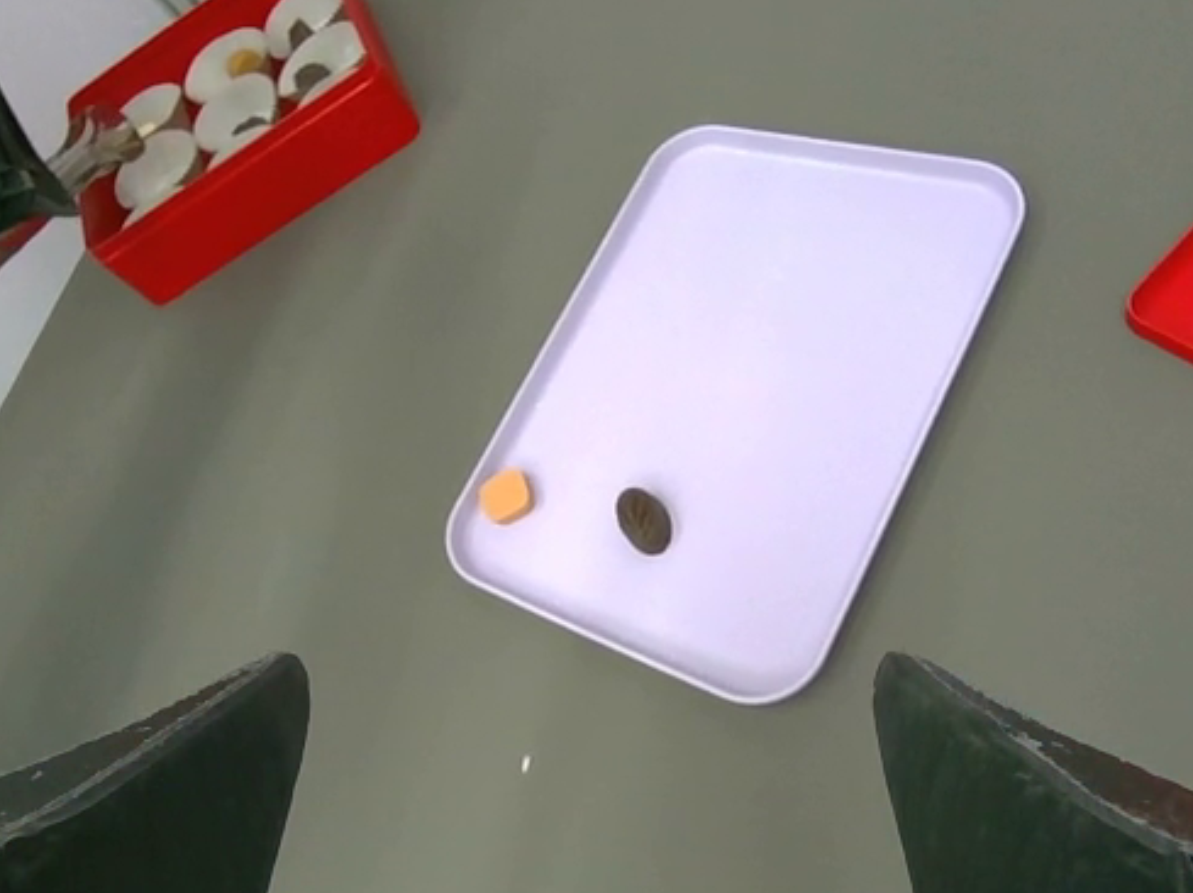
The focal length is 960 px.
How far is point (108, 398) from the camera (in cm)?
69.9
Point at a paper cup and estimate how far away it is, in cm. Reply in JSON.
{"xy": [240, 52], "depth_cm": 75.5}
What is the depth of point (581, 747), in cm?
46.3
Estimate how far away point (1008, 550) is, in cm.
42.4
